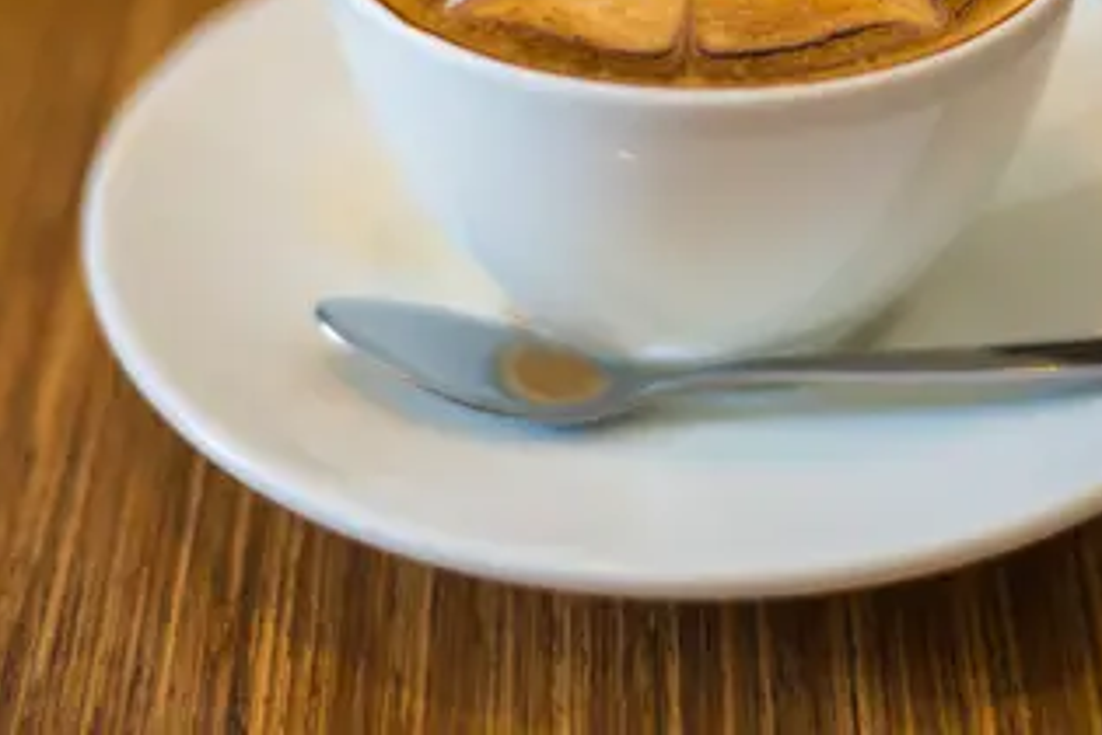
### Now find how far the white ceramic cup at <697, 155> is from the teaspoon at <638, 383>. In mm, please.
40 millimetres.

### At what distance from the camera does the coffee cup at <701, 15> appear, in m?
0.374 metres.

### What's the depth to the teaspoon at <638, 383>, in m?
0.388 metres.

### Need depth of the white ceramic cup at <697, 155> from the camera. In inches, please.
14.3 inches.

